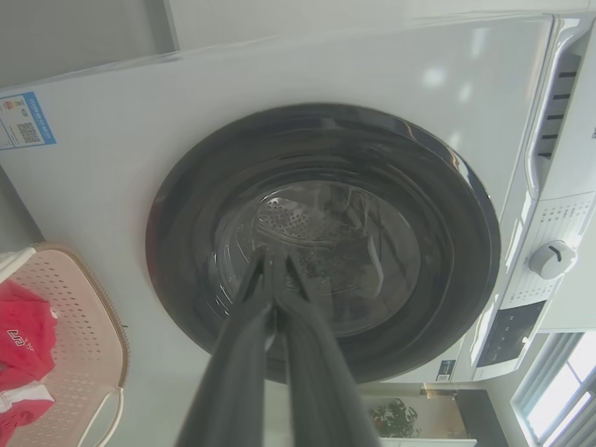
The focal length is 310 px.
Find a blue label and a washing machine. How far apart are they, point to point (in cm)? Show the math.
Blue label: at (14, 119), depth ≈ 41.4 cm
Washing machine: at (114, 172), depth ≈ 43.6 cm
Offset across the image ≈ 15.0 cm
Depth offset = 43.6 - 41.4 = 2.2 cm
Distance = sqrt(offset across the image^2 + depth offset^2) = sqrt(15.0^2 + 2.2^2) = 15.2 cm
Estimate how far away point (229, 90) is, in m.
0.36
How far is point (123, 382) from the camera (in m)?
0.53
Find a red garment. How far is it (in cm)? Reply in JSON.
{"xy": [10, 325], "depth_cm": 42.4}
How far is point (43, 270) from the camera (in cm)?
45.5
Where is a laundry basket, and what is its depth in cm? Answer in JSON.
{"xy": [85, 306], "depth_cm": 51.7}
